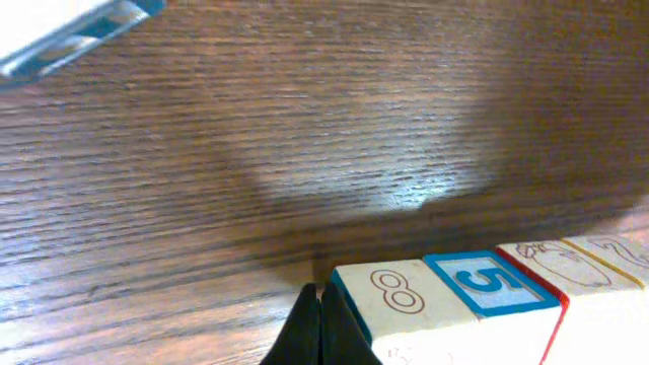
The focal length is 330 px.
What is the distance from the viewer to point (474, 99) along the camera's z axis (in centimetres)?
10.0

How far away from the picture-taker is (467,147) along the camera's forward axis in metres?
0.106

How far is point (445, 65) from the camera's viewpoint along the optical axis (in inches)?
3.63

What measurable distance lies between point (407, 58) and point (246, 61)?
0.138 ft

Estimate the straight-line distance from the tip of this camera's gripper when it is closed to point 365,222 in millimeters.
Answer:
26

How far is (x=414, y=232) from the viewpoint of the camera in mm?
110

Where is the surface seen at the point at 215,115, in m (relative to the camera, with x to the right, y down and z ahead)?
(-0.025, -0.016, 0.075)

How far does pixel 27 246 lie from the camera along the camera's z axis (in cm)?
7.1

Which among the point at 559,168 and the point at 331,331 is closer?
the point at 331,331

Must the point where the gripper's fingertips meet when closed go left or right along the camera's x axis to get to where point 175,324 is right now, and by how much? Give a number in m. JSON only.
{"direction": "left", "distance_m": 0.040}

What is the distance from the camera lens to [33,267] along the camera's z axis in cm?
7.3

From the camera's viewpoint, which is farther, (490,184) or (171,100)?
(490,184)

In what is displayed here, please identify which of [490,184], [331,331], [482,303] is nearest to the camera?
[331,331]

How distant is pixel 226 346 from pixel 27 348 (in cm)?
4.7

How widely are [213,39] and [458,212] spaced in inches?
3.65

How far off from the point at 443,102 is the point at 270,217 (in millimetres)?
60

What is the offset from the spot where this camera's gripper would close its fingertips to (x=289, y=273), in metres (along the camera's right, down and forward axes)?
(-0.010, -0.007, 0.003)

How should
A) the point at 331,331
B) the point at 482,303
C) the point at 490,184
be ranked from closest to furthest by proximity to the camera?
1. the point at 331,331
2. the point at 482,303
3. the point at 490,184

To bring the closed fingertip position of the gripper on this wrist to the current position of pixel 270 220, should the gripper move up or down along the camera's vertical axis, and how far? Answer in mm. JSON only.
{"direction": "up", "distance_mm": 24}

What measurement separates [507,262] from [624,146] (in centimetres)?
8.0

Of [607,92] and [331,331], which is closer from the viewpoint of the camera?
[331,331]

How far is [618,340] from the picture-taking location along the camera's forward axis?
107mm

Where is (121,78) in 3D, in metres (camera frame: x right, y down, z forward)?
(-0.042, -0.021, 0.066)

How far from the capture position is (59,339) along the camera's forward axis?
81mm

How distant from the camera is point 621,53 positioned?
0.115 metres

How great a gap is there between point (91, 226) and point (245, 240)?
0.116 feet

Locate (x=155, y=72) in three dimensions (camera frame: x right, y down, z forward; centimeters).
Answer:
(-3.5, -2.3, 6.8)
